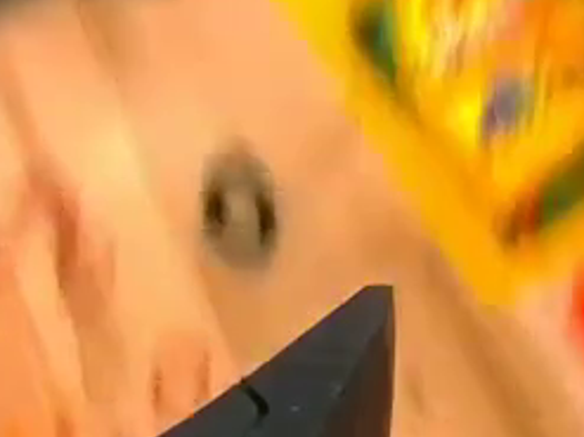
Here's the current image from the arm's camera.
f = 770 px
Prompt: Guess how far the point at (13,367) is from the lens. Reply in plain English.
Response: From the lens, the point at (13,367) is about 47.4 cm away.

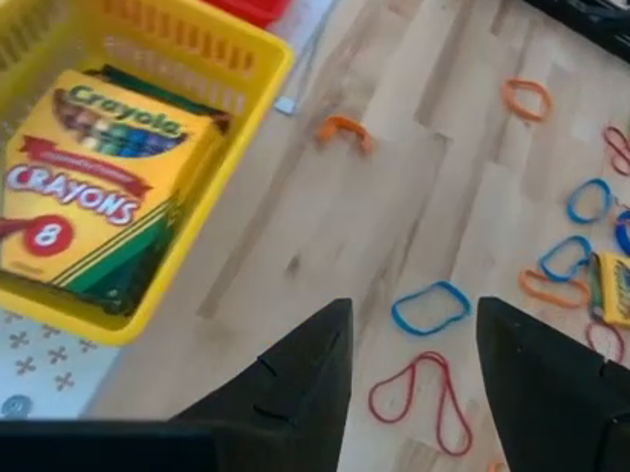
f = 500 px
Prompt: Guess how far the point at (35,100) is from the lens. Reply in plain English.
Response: From the lens, the point at (35,100) is about 24.0 cm away.

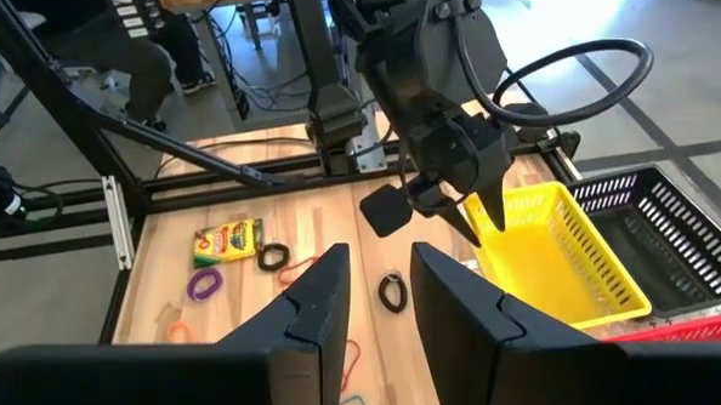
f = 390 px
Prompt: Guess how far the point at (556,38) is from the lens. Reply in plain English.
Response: From the lens, the point at (556,38) is about 254.3 cm away.

